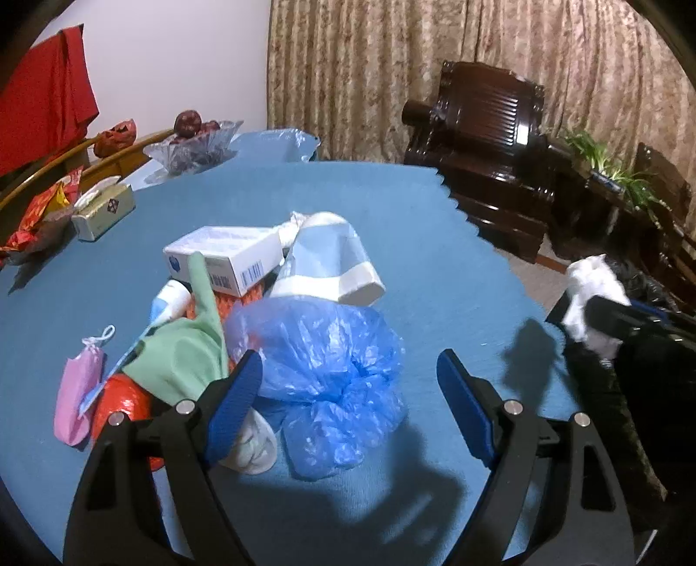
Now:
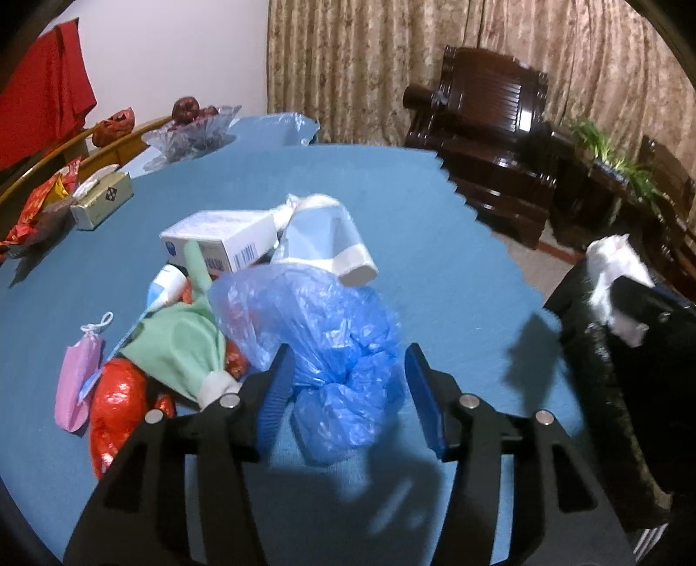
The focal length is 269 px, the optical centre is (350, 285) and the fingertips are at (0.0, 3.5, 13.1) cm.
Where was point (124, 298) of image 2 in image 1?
[126, 311]
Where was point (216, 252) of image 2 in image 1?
[223, 269]
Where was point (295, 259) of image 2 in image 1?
[301, 278]
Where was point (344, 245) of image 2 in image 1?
[351, 263]
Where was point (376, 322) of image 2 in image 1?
[379, 343]
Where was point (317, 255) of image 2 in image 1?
[323, 273]
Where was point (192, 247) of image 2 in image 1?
[198, 264]
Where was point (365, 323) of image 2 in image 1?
[368, 344]
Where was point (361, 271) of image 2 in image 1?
[368, 289]
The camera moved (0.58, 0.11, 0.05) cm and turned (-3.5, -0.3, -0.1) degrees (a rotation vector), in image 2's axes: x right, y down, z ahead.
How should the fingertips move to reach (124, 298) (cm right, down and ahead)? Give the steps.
In image 1: (126, 311)
Lens distortion: too large to triangulate
Depth ≈ 19.1 cm
Right of the camera ≈ -21.9 cm
Down from the camera ≈ 1.2 cm
From the fingertips = (right, down, depth) - fingertips = (-21.9, 1.2, 19.1) - (0.0, 3.5, 13.1) = (-21.9, -2.3, 6.0) cm
Between the fingers? no
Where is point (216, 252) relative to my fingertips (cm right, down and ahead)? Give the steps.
In image 1: (223, 269)
Lens distortion: small
Corrected for the turn = (223, 269) rotated by (3.5, 0.3, 0.1) degrees = (224, 252)
Parallax in x = 224 - 216 = 8 px, too small to triangulate
Depth ≈ 17.1 cm
Right of the camera ≈ -9.4 cm
Down from the camera ≈ -2.3 cm
From the fingertips = (right, down, depth) - fingertips = (-9.4, -2.3, 17.1) - (0.0, 3.5, 13.1) = (-9.4, -5.8, 4.0) cm
Between the fingers? no
